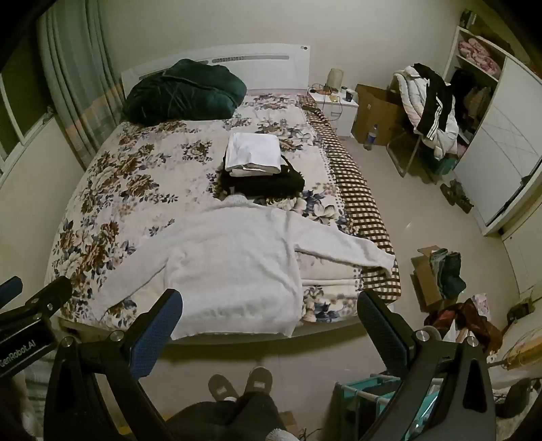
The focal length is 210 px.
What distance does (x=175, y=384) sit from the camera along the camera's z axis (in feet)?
2.61

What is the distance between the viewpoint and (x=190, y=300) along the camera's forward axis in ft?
2.05

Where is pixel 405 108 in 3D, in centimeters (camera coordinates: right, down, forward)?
(120.2, -109.9, 132.6)

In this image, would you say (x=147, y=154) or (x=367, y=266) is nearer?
(x=367, y=266)

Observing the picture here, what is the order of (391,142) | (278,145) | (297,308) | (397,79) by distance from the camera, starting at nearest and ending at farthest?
(297,308), (278,145), (397,79), (391,142)

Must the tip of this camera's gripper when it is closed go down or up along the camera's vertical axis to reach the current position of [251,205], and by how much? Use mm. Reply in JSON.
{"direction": "up", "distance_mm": 140}

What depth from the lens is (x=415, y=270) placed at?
123.0 centimetres

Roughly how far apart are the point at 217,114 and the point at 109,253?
1.05 m

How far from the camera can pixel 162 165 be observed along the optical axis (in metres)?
0.96

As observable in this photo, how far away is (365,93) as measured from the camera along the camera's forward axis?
1566mm

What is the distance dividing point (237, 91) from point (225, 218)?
1092 millimetres

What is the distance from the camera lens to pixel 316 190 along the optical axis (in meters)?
0.87

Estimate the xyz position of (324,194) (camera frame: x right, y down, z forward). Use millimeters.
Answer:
(232, -160, 864)

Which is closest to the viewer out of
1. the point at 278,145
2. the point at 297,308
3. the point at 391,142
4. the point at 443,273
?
the point at 297,308

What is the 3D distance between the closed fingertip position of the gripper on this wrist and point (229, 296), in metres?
0.55

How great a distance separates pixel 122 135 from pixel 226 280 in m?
1.38

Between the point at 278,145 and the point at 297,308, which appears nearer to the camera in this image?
the point at 297,308

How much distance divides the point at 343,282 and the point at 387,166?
5.489 ft

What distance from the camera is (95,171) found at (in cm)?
93.3

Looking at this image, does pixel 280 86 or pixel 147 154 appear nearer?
pixel 147 154

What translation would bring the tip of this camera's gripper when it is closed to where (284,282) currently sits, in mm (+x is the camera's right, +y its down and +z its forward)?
(44, 129, 545)

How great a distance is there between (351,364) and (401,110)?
220.7 cm

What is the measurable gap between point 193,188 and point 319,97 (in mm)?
1458

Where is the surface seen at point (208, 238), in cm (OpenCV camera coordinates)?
(-22.8, 2.6, 74.3)

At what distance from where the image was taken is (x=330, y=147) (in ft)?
3.52

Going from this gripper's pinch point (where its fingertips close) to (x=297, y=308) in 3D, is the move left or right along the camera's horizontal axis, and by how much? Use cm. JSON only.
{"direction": "right", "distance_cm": 8.7}

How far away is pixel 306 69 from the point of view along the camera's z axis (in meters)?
1.46
